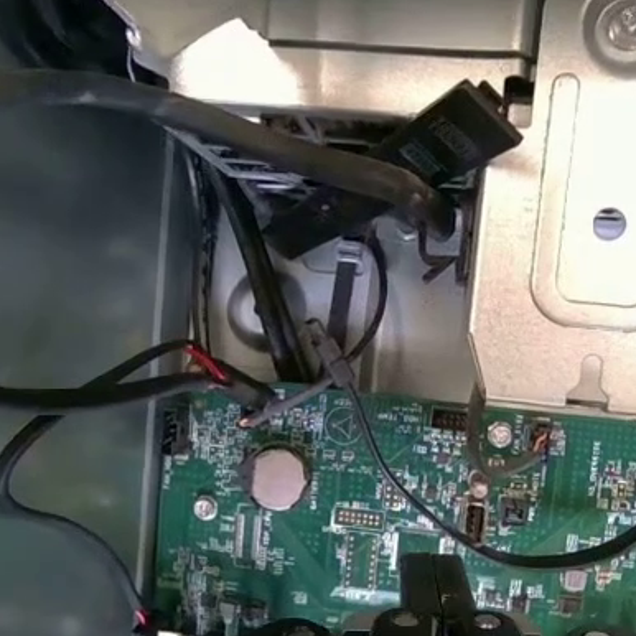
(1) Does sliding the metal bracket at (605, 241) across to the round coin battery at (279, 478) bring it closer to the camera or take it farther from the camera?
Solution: Farther
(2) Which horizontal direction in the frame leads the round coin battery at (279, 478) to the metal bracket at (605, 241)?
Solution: Right
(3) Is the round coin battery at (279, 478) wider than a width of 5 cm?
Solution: Nope
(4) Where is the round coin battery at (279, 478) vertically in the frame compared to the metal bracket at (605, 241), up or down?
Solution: Down
